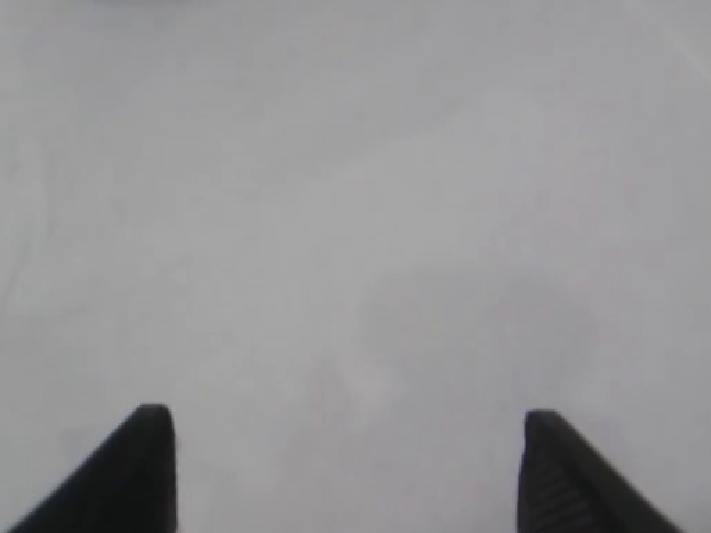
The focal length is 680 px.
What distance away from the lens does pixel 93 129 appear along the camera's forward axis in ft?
1.277

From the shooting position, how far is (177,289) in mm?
313

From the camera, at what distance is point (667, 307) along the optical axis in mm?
287

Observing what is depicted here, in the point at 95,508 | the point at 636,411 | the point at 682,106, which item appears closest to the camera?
the point at 95,508

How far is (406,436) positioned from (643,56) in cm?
26.8

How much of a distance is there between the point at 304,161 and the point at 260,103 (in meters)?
0.058

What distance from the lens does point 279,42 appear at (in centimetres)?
43.1

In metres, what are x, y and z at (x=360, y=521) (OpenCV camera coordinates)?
(0.002, 0.086, 0.239)

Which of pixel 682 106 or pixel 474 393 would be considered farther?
pixel 682 106

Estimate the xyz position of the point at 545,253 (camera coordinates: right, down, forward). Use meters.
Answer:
(0.083, -0.006, 0.308)

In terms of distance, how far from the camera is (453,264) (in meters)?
0.308

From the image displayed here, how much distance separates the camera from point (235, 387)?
276 mm

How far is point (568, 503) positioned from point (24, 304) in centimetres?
28.2

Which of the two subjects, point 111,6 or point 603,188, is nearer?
point 603,188

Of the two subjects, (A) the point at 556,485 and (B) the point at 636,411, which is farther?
(B) the point at 636,411

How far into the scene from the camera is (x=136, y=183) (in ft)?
1.175

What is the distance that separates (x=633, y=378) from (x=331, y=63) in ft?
0.813

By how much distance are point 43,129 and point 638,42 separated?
1.119ft

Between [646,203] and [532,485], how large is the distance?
24.1cm

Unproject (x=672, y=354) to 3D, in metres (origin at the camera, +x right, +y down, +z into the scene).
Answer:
(0.122, 0.034, 0.272)

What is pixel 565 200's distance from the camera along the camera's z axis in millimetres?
328

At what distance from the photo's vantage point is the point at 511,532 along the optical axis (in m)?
0.238

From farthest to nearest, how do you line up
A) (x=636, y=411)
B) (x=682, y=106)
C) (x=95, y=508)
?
1. (x=682, y=106)
2. (x=636, y=411)
3. (x=95, y=508)
